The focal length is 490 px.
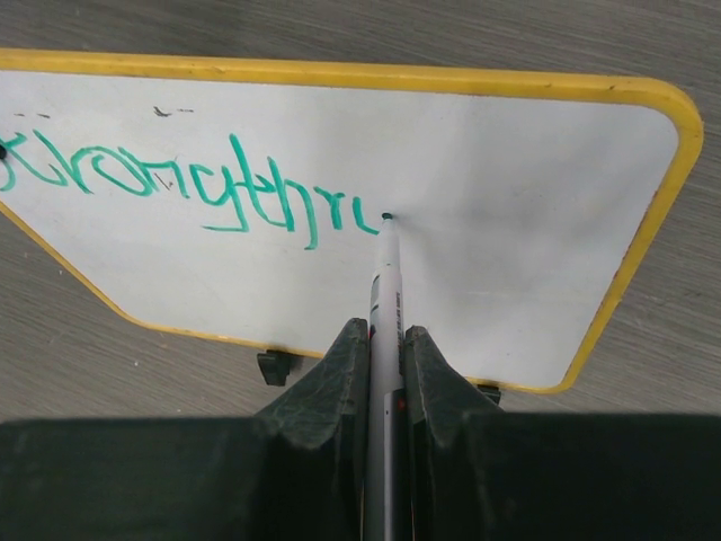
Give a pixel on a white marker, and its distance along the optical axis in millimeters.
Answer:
(383, 282), 149 millimeters

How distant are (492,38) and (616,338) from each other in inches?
8.03

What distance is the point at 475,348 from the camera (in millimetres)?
257

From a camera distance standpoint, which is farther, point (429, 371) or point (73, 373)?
point (73, 373)

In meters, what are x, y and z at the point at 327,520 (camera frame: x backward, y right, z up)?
(-0.062, -0.004, -0.032)

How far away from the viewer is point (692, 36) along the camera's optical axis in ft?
0.89

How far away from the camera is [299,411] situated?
3.22 inches

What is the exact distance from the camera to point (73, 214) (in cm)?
24.4

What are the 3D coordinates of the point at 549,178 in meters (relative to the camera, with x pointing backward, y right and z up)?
(-0.146, 0.058, 0.028)

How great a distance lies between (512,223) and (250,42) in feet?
0.85

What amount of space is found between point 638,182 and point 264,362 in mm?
249

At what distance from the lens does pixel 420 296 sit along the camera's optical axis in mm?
228

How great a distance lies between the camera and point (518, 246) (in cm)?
17.7

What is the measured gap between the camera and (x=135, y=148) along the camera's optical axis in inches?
7.42

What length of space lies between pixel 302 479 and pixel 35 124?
19.9 centimetres

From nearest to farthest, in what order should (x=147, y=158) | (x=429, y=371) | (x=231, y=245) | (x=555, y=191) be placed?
1. (x=429, y=371)
2. (x=555, y=191)
3. (x=147, y=158)
4. (x=231, y=245)

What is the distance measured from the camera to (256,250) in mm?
230
